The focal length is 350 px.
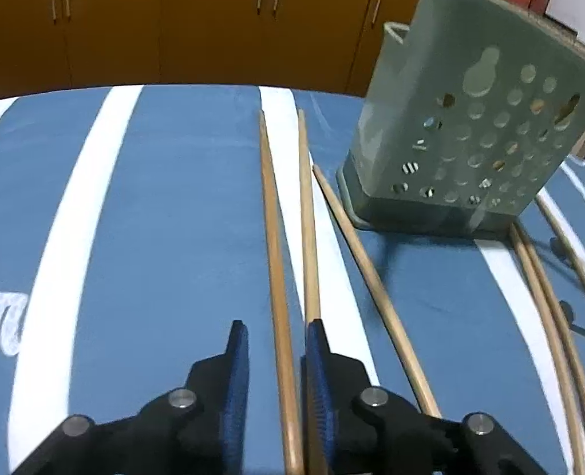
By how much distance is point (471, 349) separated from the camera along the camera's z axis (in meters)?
0.162

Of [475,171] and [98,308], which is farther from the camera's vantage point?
[475,171]

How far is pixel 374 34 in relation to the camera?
1.211m

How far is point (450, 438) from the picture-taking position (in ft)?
0.207

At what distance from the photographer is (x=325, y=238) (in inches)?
7.64

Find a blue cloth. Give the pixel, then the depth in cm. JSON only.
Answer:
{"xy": [165, 193], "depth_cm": 19.4}

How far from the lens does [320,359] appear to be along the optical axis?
96 millimetres

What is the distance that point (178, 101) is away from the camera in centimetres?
26.1

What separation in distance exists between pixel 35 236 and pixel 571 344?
1.095 feet

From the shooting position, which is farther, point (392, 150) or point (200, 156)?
point (200, 156)

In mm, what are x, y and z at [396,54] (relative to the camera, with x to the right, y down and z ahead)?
(51, -88, 147)

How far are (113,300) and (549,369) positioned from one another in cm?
24.5

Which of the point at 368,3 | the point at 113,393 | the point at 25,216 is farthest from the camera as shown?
the point at 368,3

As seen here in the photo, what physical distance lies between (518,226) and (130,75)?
1.397 metres

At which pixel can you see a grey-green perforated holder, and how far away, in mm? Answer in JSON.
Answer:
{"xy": [480, 142], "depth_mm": 160}

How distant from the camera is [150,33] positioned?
106.5cm

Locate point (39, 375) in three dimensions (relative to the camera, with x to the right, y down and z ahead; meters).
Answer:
(-0.107, 0.058, 0.112)

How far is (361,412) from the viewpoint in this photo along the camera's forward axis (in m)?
0.071

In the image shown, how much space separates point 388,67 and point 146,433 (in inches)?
7.01
